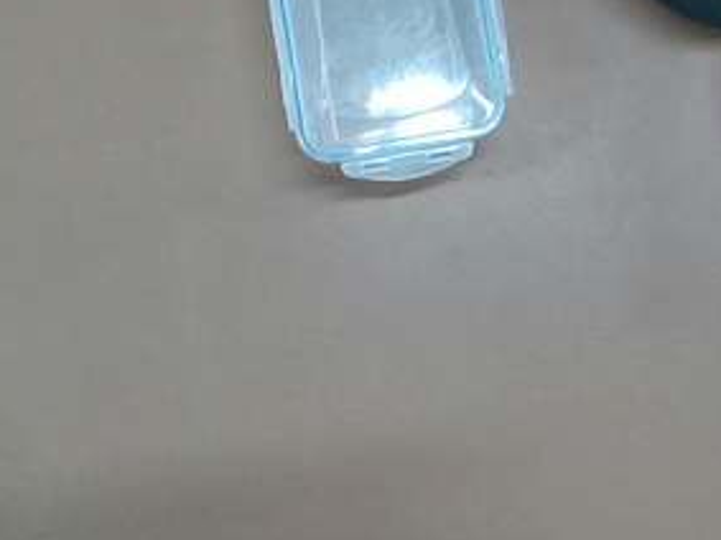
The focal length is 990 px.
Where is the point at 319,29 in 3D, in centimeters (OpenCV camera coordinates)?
(-2.5, -15.4, 63.4)

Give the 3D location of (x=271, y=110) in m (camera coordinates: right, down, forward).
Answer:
(-0.060, -0.108, 0.677)

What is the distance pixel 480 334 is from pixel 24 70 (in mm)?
360

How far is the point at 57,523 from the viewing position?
0.679 metres

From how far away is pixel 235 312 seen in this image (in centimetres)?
67.5

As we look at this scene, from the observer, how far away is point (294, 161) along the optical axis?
2.215ft

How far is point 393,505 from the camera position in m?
0.663

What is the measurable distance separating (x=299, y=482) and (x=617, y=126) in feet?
1.061

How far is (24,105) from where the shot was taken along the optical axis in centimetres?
68.9

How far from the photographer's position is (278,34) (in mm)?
628

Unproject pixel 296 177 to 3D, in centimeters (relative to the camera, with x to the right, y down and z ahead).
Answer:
(-4.2, -6.3, 67.5)

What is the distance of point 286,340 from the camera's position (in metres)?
0.672

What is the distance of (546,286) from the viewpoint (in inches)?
26.01

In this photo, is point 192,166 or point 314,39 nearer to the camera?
point 314,39

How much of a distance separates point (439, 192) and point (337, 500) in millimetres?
219

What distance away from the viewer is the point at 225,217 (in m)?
0.677

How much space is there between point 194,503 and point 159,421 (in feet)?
0.196

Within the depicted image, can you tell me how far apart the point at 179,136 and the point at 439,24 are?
0.193m

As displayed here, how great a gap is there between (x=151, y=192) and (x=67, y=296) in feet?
0.298

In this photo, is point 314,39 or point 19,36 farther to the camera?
point 19,36
